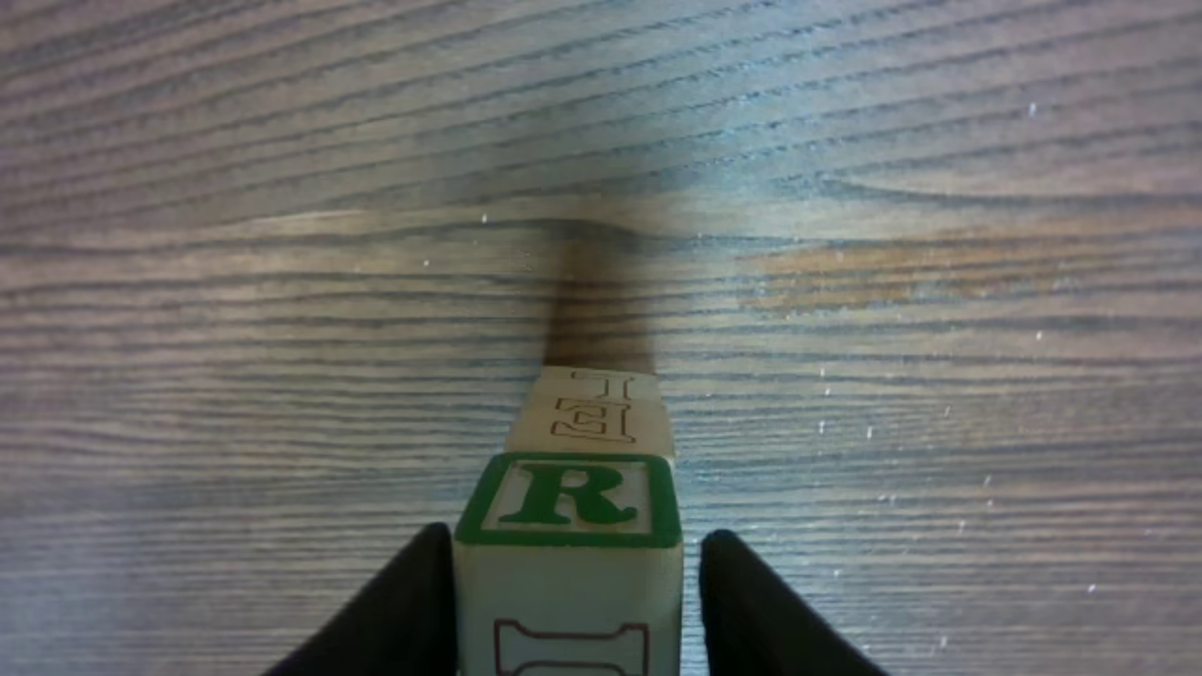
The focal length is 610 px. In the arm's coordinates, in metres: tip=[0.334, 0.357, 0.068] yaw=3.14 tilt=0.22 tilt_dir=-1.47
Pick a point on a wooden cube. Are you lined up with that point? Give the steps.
Wooden cube: pixel (570, 551)
Going straight down, the gripper lands at: (594, 559)
Error right in the image ~ -0.002 m
Error up in the image ~ 0.011 m
Image right, in the arm's axes = (cos(yaw), sin(yaw)) = (cos(3.14), sin(3.14)) = (-1.000, 0.002)
Image up, in the arm's axes = (-sin(yaw), cos(yaw)) = (-0.002, -1.000)
Move = error right * image right + error up * image up = -0.002 * (-1.000, 0.002) + 0.011 * (-0.002, -1.000) = (0.002, -0.011) m
Target = tip + move = (0.334, 0.357) + (0.002, -0.011) = (0.336, 0.346) m
Length of the move = sqrt(0.002**2 + (-0.011)**2) = 0.011 m
Lined up (within 0.02 m)? 0.011 < 0.02, so yes
